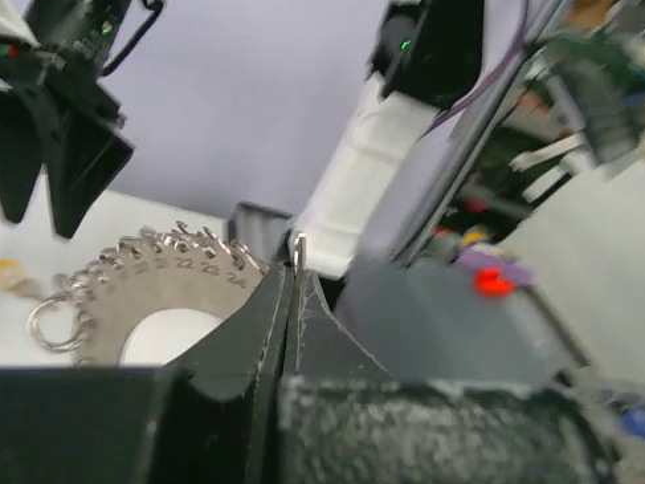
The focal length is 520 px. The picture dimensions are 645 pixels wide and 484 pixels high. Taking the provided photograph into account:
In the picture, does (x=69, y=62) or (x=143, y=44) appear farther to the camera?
(x=143, y=44)

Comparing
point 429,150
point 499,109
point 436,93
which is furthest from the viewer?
point 429,150

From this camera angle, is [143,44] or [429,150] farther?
[429,150]

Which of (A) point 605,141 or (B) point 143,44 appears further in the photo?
(A) point 605,141

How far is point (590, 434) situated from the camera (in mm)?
32

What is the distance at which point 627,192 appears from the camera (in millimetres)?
2547

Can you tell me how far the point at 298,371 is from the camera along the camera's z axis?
77 mm

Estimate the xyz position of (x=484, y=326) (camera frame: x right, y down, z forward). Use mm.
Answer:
(266, 139, 870)

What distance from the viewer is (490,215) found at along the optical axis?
4.956 ft

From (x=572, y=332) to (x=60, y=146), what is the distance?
9.240 ft

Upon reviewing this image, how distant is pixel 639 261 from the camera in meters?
2.424

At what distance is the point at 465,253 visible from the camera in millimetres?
1000

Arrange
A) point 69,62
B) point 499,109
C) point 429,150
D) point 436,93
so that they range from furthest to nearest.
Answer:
point 429,150, point 499,109, point 436,93, point 69,62

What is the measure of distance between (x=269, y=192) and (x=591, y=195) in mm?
2416

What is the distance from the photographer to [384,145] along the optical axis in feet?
1.465

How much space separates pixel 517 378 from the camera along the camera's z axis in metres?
0.791

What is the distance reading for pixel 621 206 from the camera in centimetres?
256.1

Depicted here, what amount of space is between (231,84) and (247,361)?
695 millimetres

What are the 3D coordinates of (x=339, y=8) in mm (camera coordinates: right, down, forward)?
(23, -314, 686)

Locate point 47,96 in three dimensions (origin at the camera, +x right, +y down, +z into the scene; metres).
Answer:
(-0.159, -0.084, 0.293)

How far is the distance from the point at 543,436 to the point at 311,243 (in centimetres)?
47.1

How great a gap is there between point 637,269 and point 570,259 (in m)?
0.385

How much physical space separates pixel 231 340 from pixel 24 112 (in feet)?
1.114
